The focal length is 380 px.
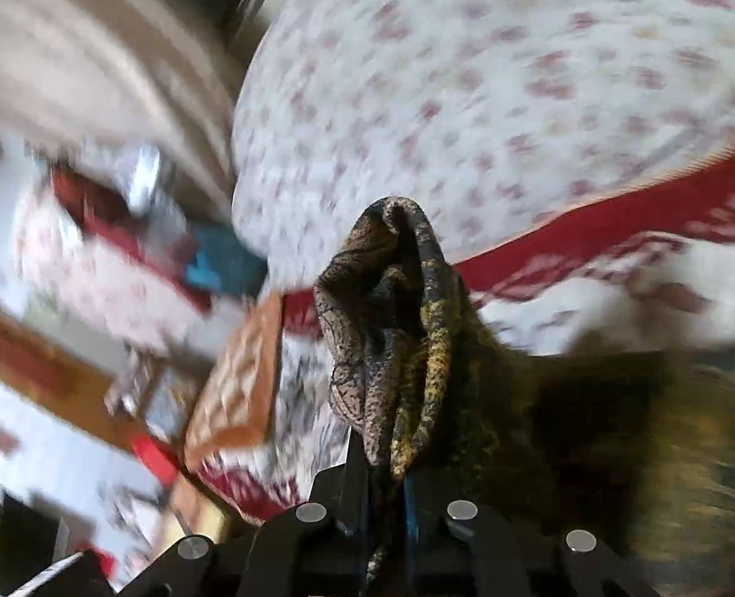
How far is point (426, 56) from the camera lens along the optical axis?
45.0 centimetres

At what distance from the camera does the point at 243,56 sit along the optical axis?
0.85m

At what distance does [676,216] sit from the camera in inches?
11.10

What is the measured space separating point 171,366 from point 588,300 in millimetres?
1679

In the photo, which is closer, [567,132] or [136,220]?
[567,132]

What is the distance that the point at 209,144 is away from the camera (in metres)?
0.96

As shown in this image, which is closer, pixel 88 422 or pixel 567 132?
pixel 567 132

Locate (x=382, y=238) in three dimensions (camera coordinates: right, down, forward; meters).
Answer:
(0.005, -0.019, 0.118)

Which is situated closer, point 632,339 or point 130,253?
point 632,339

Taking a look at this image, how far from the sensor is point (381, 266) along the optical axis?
0.379ft

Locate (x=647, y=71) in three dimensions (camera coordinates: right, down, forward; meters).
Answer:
(0.297, -0.258, 0.275)

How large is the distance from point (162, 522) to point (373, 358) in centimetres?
198.3

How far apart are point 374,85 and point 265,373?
570 mm

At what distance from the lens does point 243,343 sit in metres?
0.89

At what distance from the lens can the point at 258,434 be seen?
66.2cm

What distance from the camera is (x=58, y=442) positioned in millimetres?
1405

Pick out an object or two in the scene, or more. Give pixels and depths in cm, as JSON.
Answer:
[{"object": "white floral bedsheet", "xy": [495, 54], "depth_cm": 39.5}]

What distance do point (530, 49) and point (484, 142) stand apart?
0.15m
